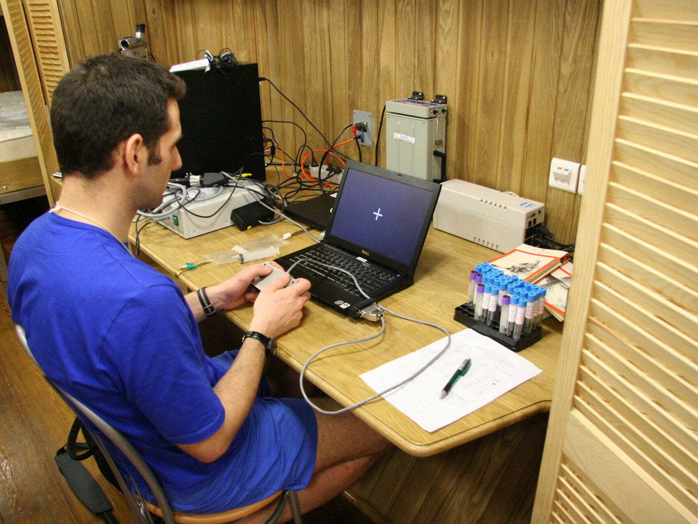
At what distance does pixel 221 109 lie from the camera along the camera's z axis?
6.25ft

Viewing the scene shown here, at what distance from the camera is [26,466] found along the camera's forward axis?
1824 millimetres

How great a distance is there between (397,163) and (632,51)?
1.16 m

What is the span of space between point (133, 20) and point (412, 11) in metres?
1.45

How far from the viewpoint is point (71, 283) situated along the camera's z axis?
2.80 feet

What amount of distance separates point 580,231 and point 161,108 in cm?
70

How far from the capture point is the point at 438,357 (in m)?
1.07

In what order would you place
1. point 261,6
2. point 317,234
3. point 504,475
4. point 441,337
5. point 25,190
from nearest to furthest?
1. point 441,337
2. point 504,475
3. point 317,234
4. point 261,6
5. point 25,190

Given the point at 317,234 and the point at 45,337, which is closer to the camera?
the point at 45,337

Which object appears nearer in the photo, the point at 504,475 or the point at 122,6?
the point at 504,475

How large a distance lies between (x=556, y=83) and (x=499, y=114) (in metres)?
0.19

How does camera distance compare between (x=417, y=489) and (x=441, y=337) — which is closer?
(x=441, y=337)

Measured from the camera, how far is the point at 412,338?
115 centimetres

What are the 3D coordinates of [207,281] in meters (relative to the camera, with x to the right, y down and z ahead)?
(-0.36, 0.05, 1.42)

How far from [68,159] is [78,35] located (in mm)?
1673

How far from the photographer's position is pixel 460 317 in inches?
47.1

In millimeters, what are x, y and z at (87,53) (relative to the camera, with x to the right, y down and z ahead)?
(-1087, -867, 2318)

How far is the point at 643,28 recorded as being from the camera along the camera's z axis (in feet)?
1.93

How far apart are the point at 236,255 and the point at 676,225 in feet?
3.76

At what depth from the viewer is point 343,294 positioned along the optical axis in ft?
4.21

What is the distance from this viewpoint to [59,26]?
219 cm

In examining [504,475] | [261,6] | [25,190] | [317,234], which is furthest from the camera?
[25,190]

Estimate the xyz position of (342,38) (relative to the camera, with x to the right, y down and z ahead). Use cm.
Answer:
(-2, -77, 192)
